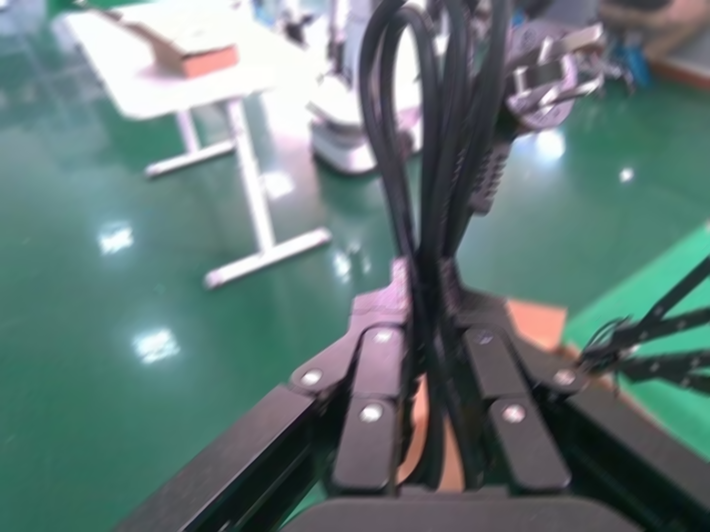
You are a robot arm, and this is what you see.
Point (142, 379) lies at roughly 1.50 meters from the camera.
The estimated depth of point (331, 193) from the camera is 2.25 meters.
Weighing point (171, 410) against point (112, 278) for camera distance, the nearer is point (171, 410).
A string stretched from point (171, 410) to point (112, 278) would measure 0.68 meters.
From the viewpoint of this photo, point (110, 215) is 2.15 meters away.
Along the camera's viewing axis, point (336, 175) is 2.35 meters out.
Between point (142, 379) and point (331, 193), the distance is 1.14 meters.
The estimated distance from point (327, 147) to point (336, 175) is 0.17 meters.
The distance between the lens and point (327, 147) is 2.41 meters.
